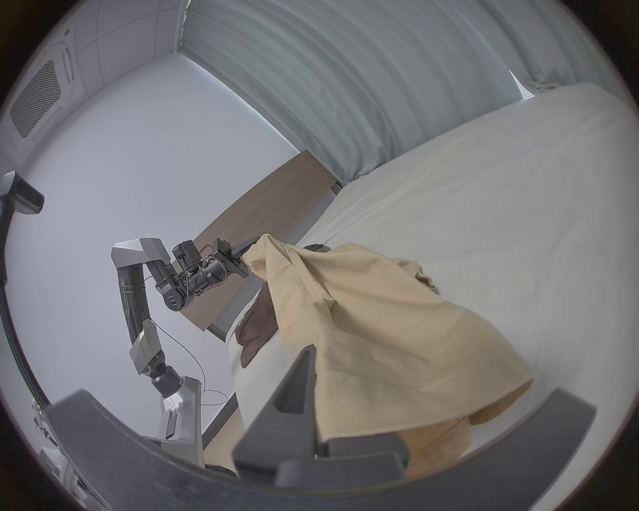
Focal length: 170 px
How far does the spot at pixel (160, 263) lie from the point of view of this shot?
approximately 12.9 inches

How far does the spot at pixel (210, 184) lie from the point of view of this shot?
approximately 39.5 inches

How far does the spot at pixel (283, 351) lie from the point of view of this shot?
approximately 15.9 inches

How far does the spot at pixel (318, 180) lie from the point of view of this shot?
approximately 53.0 inches

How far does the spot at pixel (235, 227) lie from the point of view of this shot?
approximately 39.4 inches

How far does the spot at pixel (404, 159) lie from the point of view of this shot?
approximately 33.3 inches

